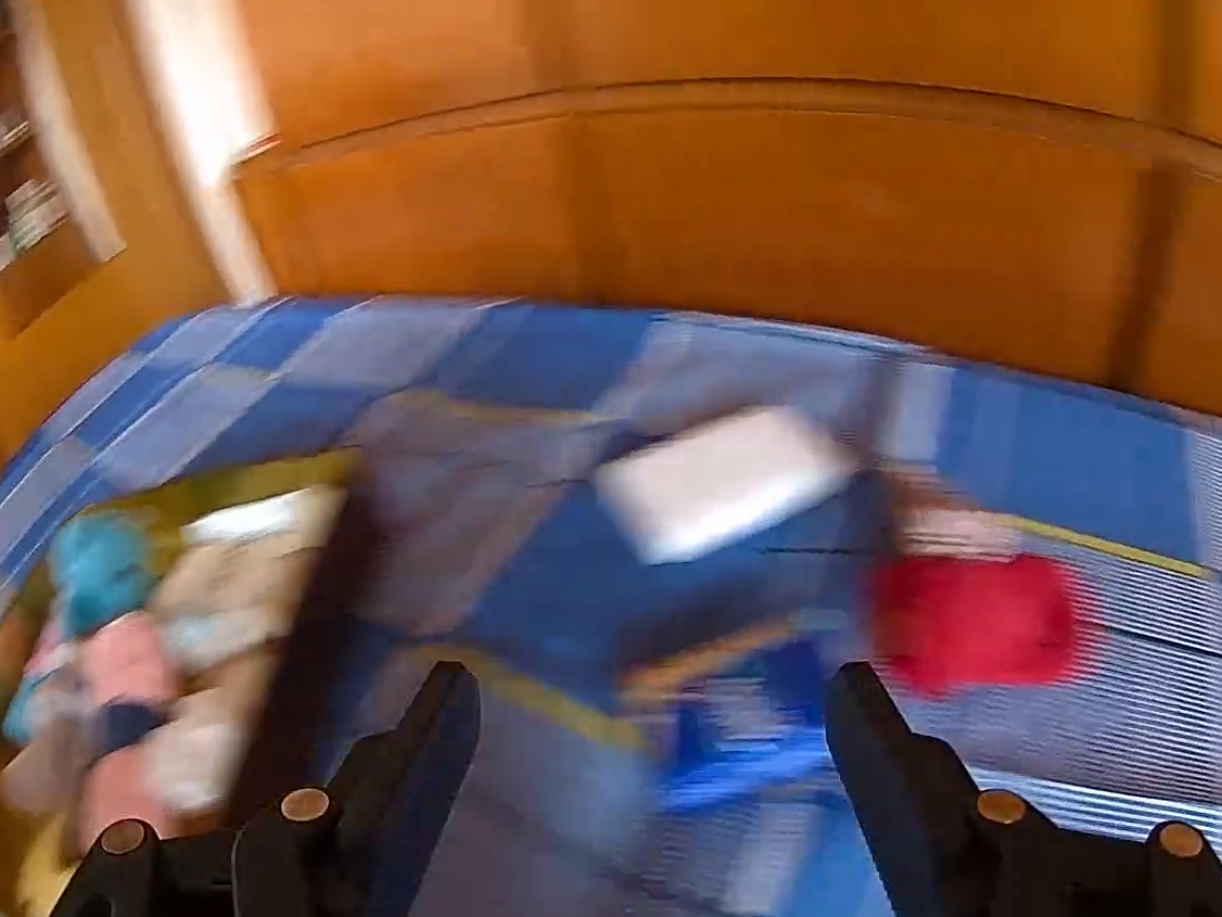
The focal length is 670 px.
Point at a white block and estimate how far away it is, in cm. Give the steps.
Position in the image: (726, 479)
Endpoints: (618, 525), (829, 437)
Size in the image = √((829 − 618)² + (525 − 437)²) = 229 px
Real size ≈ 10.9 cm
Depth = focal length × real size / size in the image = 670 × 10.9 / 229 = 31.9 cm
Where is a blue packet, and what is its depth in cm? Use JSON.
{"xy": [741, 749], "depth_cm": 19.4}
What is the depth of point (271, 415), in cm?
46.6
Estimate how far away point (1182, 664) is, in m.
0.207
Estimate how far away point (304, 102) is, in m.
0.484
